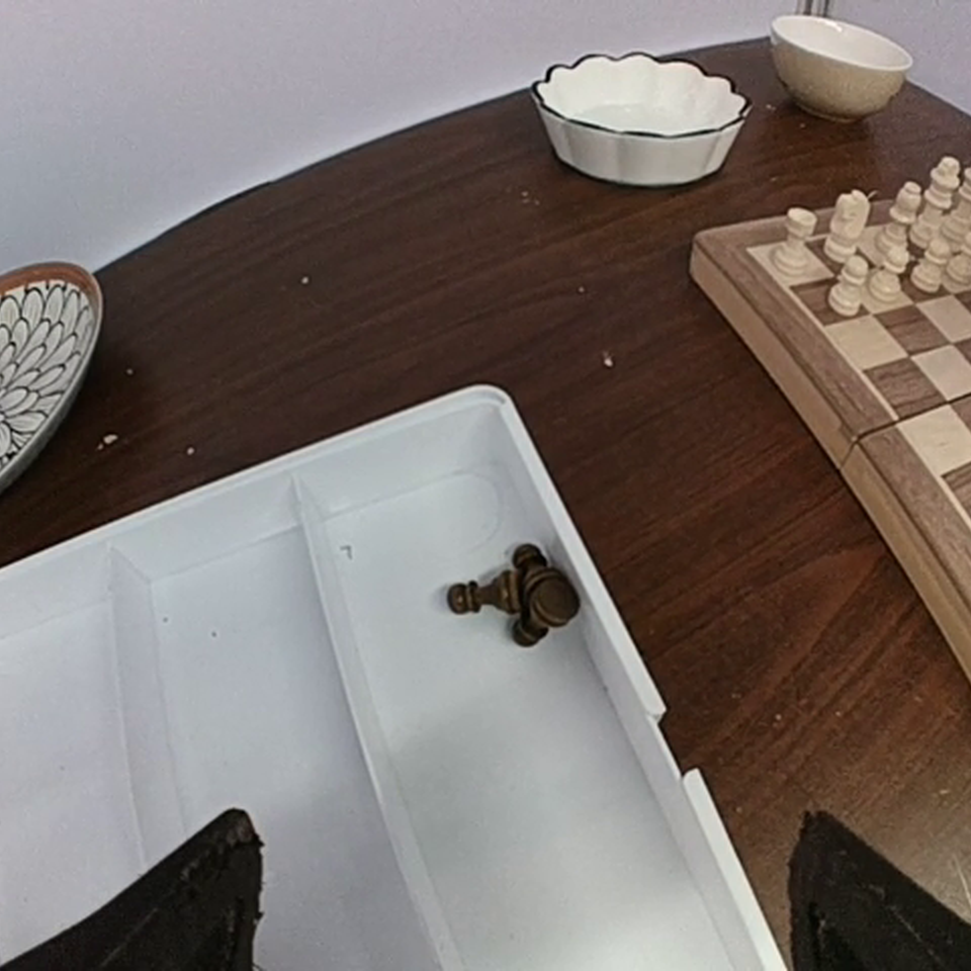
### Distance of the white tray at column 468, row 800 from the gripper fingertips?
12.1 cm away.

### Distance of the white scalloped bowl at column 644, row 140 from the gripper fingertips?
36.9 cm away.

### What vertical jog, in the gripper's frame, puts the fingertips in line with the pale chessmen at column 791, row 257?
It's 7.4 cm up.

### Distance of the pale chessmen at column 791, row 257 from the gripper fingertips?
29.6 cm away.

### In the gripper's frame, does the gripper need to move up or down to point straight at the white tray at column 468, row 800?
Move the gripper down.

